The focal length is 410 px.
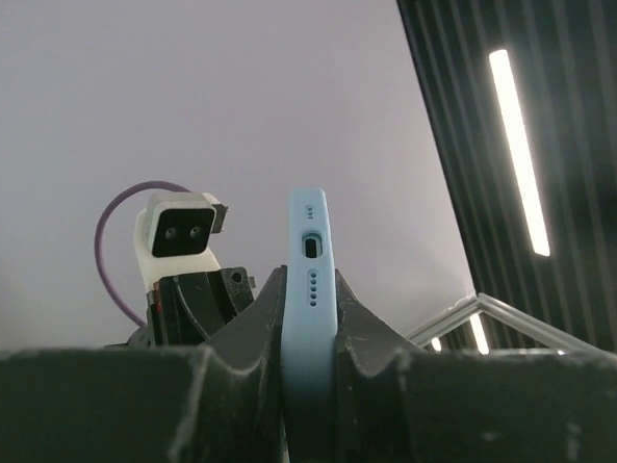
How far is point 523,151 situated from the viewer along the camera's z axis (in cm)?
215.5

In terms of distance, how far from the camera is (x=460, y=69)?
2.42 m

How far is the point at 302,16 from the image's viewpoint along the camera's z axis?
2.532 feet

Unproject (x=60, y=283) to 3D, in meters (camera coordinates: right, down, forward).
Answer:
(-0.449, 0.094, 0.737)

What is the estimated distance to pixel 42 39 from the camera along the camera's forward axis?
65.7 centimetres

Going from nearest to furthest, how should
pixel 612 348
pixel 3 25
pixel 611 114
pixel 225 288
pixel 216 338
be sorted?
1. pixel 216 338
2. pixel 225 288
3. pixel 3 25
4. pixel 611 114
5. pixel 612 348

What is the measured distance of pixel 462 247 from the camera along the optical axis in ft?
3.29

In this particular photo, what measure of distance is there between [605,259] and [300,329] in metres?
2.39

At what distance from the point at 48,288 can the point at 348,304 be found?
0.79m

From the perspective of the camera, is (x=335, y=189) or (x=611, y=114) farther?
(x=611, y=114)

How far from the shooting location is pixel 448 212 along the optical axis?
0.97 metres

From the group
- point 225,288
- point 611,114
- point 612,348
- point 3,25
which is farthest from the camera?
point 612,348

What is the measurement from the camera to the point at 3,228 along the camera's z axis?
692 mm

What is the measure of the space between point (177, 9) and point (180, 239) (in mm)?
586

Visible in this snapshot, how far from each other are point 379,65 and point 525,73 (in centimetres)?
155.1

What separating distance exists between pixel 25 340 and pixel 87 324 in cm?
10.4

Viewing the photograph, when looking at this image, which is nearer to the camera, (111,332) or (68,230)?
(68,230)

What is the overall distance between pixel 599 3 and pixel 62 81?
6.280 ft

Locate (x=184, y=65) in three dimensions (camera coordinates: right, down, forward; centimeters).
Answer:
(-22.2, -29.9, 72.7)

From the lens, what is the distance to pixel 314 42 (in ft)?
2.59

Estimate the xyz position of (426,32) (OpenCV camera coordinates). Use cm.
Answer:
(75.5, -127.5, 256.8)

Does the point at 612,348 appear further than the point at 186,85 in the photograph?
Yes

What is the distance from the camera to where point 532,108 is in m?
2.03
